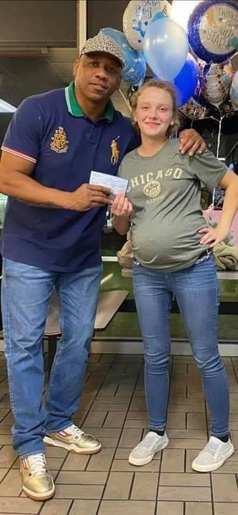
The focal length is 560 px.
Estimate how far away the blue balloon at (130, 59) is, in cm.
307.4
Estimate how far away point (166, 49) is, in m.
2.742
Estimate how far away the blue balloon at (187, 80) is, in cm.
298.4
